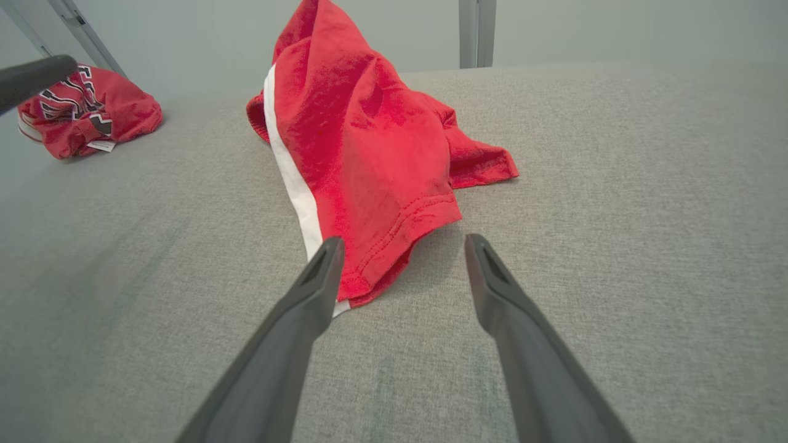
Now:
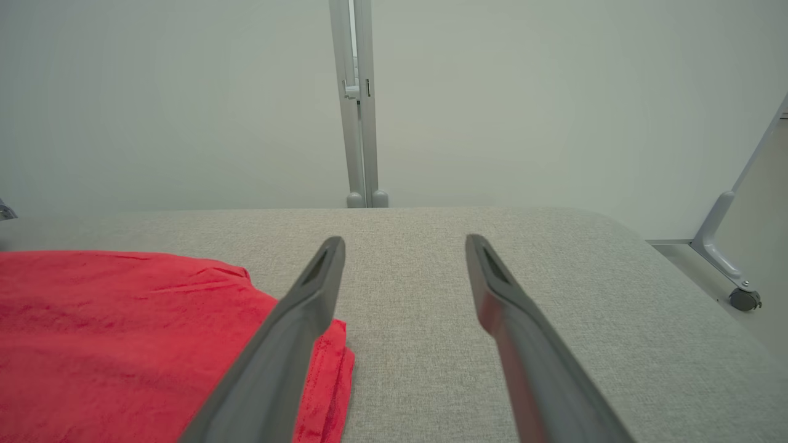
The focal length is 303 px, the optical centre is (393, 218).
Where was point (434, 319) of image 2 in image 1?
[618, 151]
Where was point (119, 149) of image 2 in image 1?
[233, 37]
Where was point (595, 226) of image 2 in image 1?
out of view
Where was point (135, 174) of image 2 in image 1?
[250, 63]
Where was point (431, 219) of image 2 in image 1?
[588, 65]
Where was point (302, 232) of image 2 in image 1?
[437, 83]
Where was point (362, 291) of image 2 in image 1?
[523, 127]
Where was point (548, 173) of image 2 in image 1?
[723, 32]
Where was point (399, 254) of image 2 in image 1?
[558, 96]
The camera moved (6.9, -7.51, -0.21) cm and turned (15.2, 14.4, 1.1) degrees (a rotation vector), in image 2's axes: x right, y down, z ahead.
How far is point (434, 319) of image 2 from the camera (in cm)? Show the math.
In image 1: (618, 151)
Lens distortion: small
Without the rotation = (618, 151) rotated by (-15.2, -14.4, -1.1) degrees = (513, 233)
Shift in y = 233 - 319 = -86 px
Pixels from centre = 233 - 218 = 15 px
Depth = (focal length * move down - pixels from centre * move ahead) / shift = (303 * (-7.51) - 15 * (-0.21)) / (-86) = (-2275.53 - (-3.15)) / (-86) = -2272.38 / (-86) = 26.4 cm
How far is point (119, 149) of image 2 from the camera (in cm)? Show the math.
In image 1: (233, 37)
Lens distortion: too large to triangulate
Estimated depth ~ 65.5 cm
